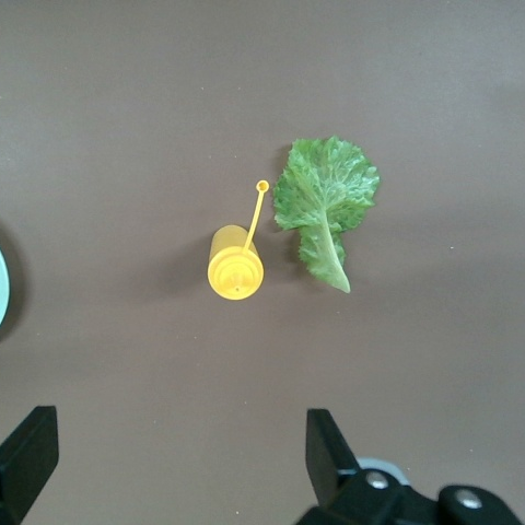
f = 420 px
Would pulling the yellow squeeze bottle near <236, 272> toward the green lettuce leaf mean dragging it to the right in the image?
yes
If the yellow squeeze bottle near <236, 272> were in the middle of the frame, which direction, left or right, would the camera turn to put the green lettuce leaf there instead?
right
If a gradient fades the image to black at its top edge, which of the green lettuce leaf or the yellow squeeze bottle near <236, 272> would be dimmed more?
the green lettuce leaf
